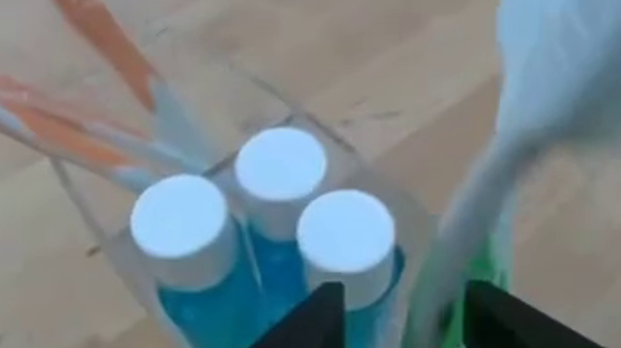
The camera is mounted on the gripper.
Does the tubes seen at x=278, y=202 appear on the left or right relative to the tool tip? left
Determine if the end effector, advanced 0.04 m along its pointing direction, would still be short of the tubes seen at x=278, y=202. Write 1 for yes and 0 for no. 0
